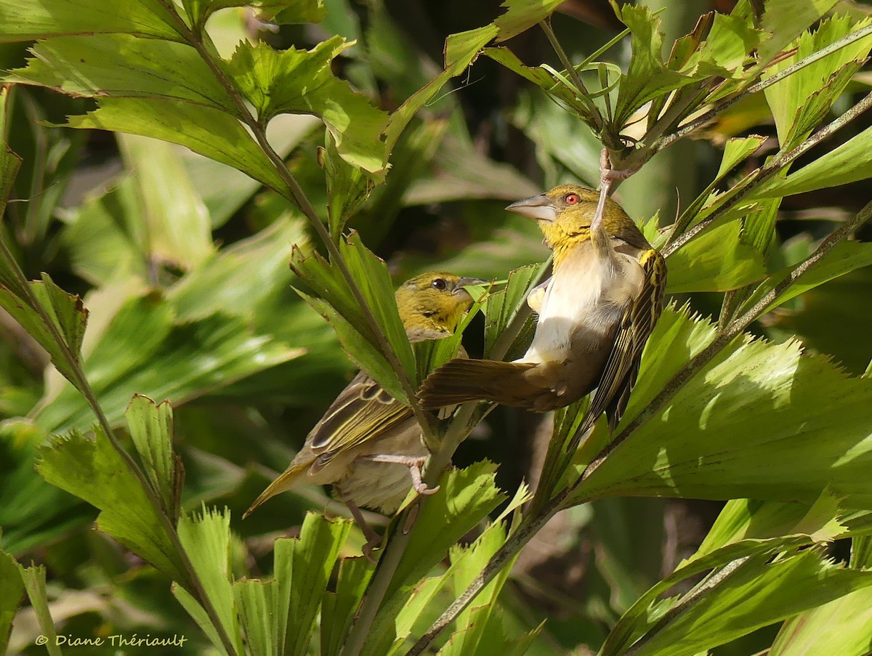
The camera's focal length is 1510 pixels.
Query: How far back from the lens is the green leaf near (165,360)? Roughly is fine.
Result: 67 cm
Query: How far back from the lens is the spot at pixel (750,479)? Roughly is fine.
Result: 42 cm
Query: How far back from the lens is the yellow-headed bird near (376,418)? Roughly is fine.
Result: 62 cm
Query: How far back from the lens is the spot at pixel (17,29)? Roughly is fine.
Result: 35 cm
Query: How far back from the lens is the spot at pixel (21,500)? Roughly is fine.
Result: 62 cm
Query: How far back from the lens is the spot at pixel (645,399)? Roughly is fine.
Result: 43 cm
